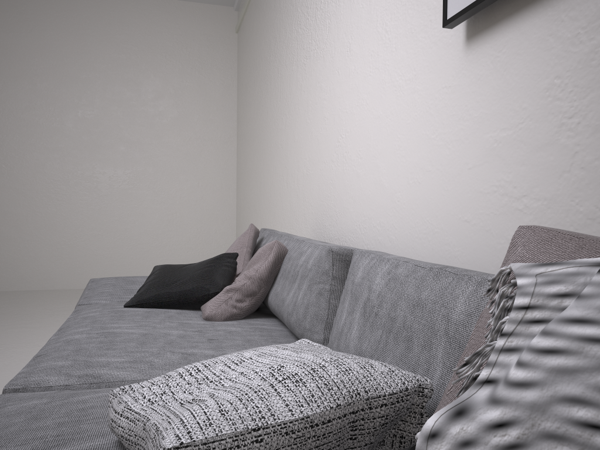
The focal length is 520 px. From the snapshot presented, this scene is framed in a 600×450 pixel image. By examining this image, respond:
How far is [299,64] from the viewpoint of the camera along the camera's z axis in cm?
320

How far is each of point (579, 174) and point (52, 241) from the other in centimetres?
563

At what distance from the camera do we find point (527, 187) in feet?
3.84

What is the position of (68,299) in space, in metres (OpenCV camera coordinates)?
(-2.40, 0.70, 4.93)

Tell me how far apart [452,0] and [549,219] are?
0.65 meters

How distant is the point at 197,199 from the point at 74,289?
1616 mm

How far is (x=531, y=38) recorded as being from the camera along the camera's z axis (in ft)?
3.81

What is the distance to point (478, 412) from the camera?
16.5 inches

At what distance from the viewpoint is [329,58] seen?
2.61 m

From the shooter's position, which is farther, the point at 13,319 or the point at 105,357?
the point at 13,319

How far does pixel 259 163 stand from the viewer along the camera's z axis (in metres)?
4.54

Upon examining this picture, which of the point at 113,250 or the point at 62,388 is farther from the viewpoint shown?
the point at 113,250

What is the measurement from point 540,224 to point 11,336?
3.55 metres

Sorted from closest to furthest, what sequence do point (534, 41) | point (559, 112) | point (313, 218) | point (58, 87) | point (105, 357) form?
point (559, 112) < point (534, 41) < point (105, 357) < point (313, 218) < point (58, 87)

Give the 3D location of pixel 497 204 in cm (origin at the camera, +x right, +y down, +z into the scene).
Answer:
(43, -5, 127)

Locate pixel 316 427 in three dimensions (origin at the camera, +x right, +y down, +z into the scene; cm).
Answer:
(-1, 25, 65)

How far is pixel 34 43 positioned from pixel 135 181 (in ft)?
5.69

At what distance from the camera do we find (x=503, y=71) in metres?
1.26

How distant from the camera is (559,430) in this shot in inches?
14.3

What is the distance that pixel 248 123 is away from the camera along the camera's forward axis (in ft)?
16.9

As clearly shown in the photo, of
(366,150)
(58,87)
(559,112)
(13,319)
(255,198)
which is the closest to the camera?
(559,112)

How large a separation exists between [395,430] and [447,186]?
900 millimetres
